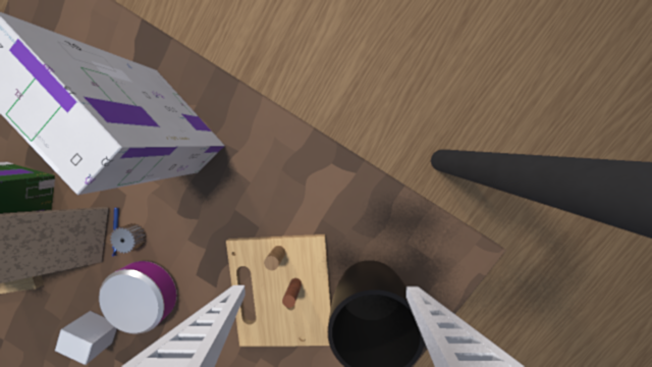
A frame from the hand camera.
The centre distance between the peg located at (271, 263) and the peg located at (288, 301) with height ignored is 1.8 inches.
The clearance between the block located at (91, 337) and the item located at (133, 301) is 1.2 inches.
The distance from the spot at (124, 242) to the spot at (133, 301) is 2.9 inches.
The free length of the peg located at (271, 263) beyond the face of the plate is 1.3 inches.
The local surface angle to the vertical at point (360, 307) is 90°.
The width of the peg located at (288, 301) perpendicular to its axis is 0.6 inches.
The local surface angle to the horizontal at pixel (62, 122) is 0°.
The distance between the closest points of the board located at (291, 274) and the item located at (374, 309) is 0.4 inches.
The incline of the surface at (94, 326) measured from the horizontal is 90°.
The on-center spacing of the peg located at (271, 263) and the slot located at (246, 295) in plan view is 2.9 inches.
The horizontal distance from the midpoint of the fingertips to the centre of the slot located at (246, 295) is 7.1 inches.
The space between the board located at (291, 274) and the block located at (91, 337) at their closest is 6.9 inches.
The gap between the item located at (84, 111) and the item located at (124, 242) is 4.3 inches.
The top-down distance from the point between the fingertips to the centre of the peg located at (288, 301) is 5.0 inches.
